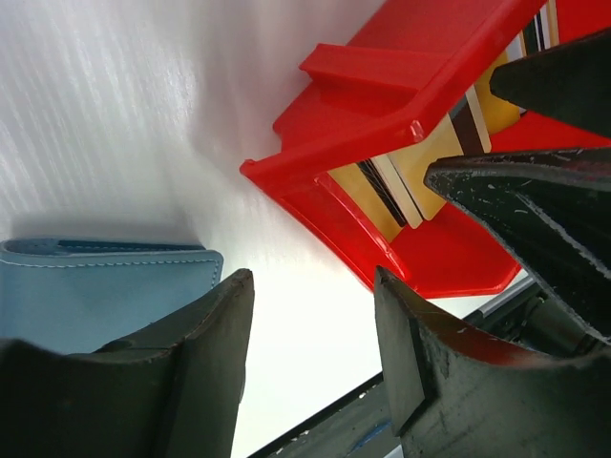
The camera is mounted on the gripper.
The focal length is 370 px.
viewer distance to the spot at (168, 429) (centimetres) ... 6.6
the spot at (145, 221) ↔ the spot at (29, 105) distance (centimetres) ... 5.5
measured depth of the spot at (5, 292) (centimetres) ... 12.0
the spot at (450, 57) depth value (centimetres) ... 10.5
